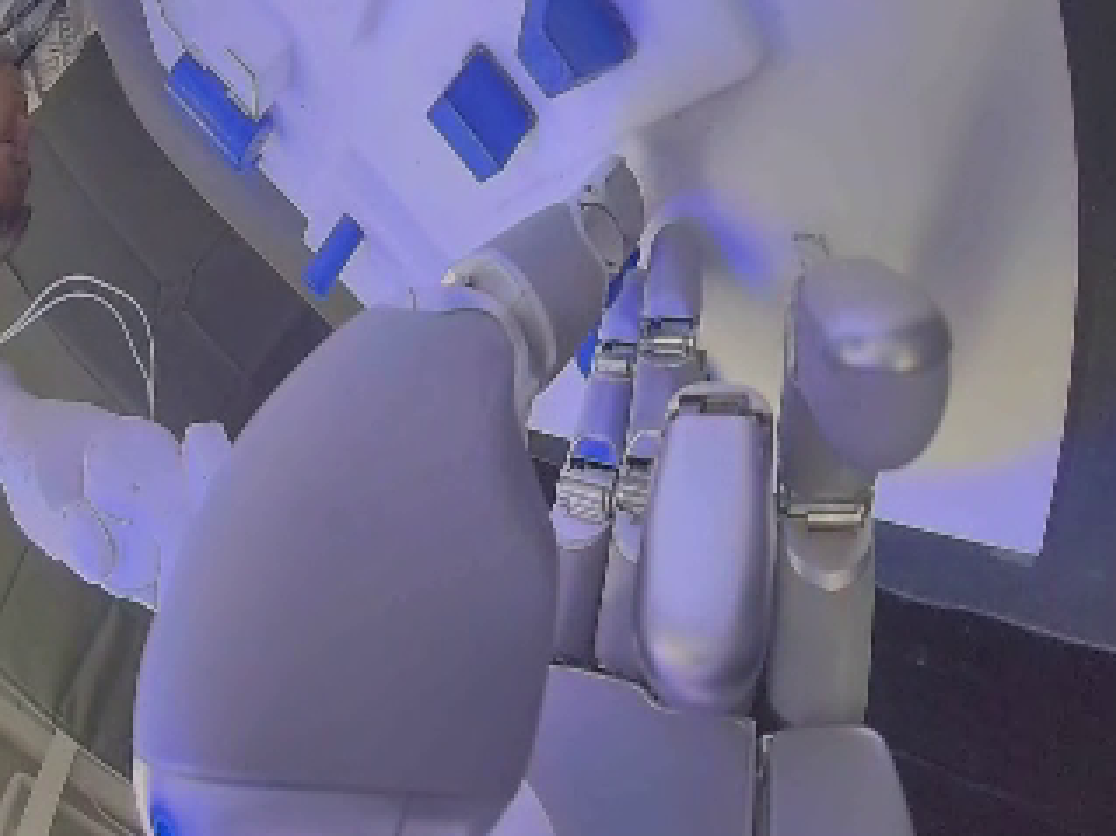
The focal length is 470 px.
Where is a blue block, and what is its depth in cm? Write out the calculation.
Position in the image: (481, 113)
Edge pixels: (456, 82), (513, 153)
Span in the image = √((513 − 456)² + (153 − 82)²) = 91 px
Real span ≈ 2.0 cm
Distance = focal length × real span ÷ span in the image = 470 × 2.0 ÷ 91 = 10.3 cm
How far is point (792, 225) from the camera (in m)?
0.101
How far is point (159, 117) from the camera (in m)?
0.490
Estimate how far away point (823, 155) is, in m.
0.084
